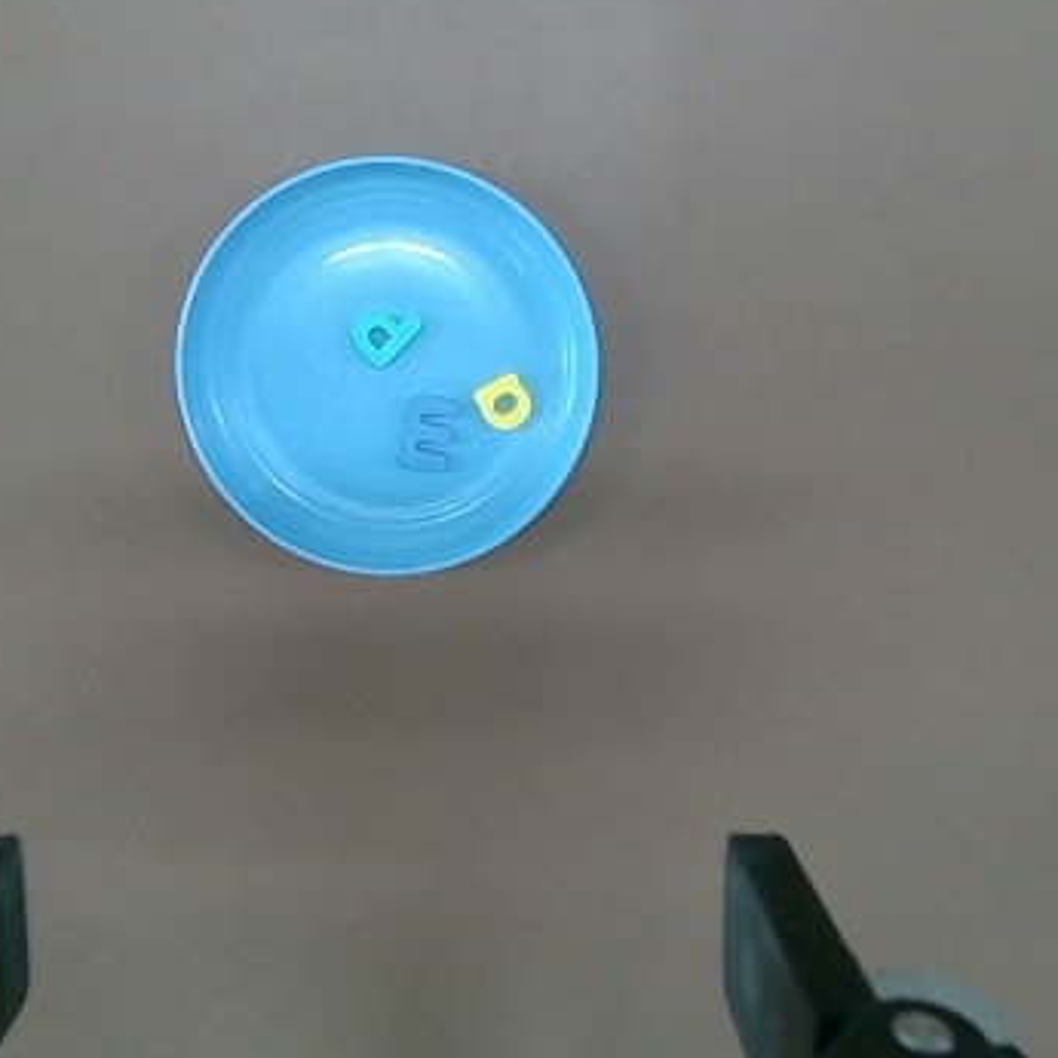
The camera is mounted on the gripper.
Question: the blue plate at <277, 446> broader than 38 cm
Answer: nope

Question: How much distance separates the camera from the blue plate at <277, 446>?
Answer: 58.0 cm

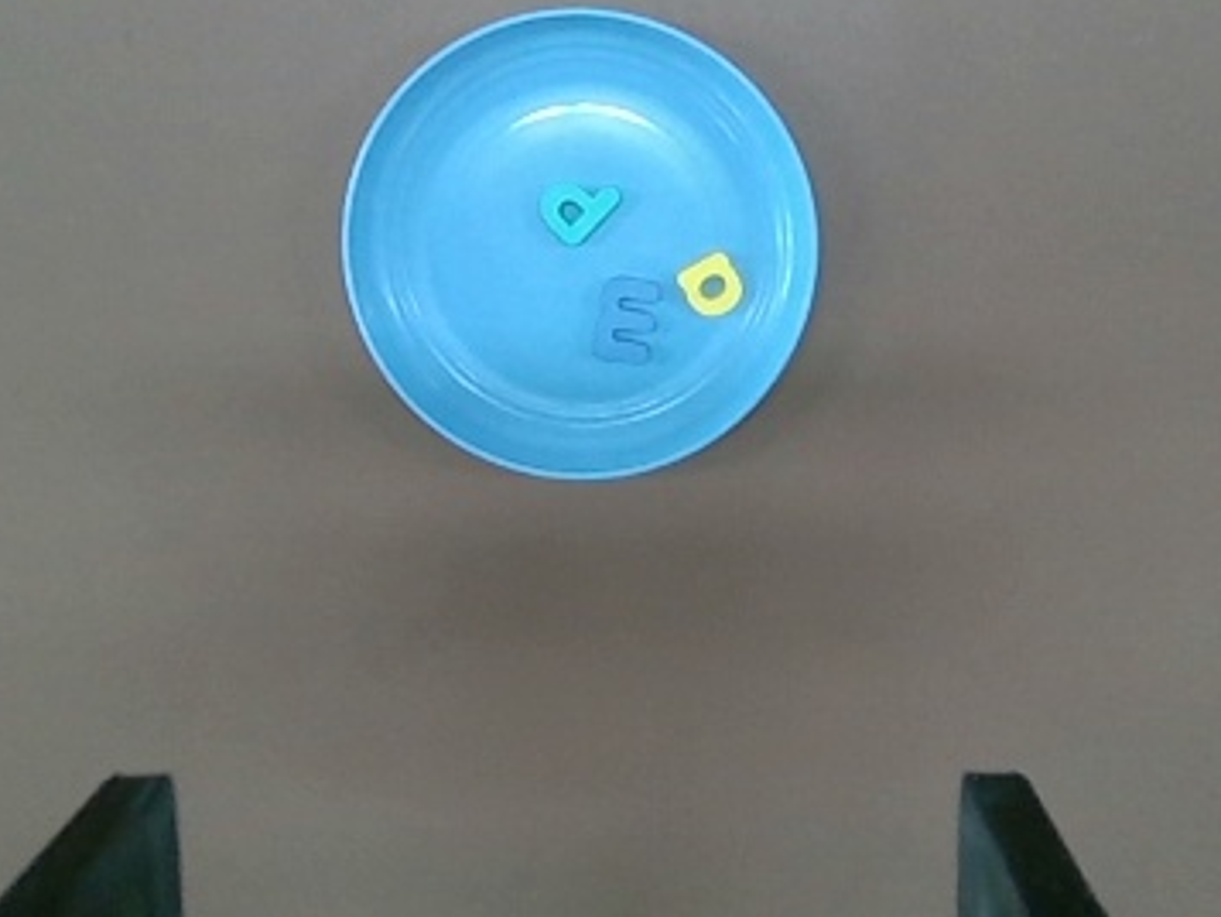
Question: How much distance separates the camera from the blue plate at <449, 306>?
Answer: 57.3 cm

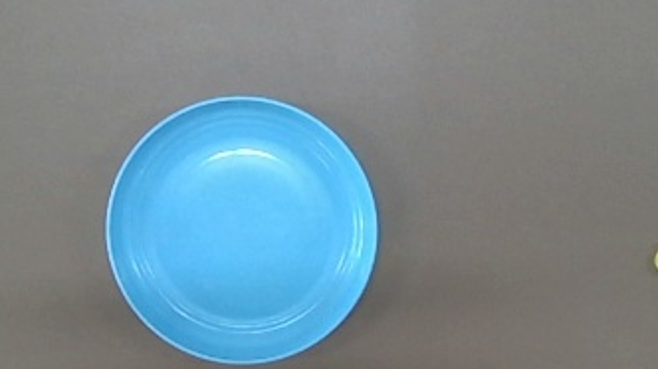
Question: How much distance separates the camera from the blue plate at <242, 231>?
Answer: 58.1 cm

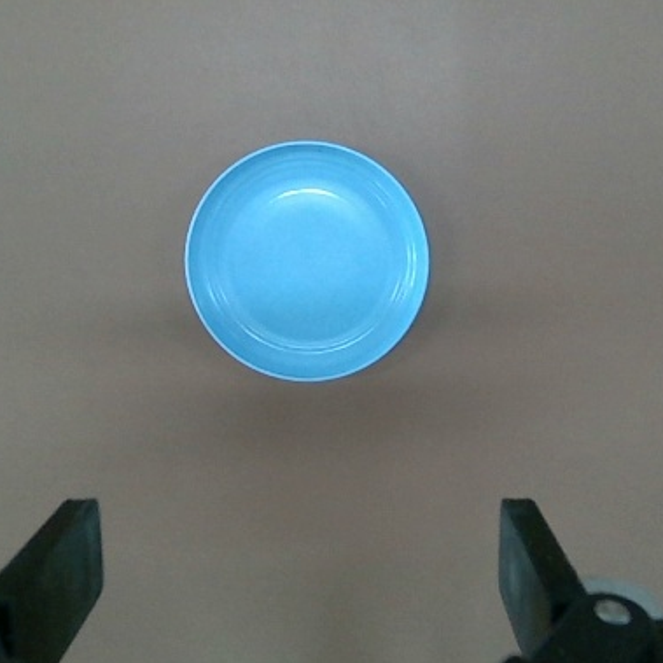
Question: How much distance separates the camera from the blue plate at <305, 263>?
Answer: 57.1 cm

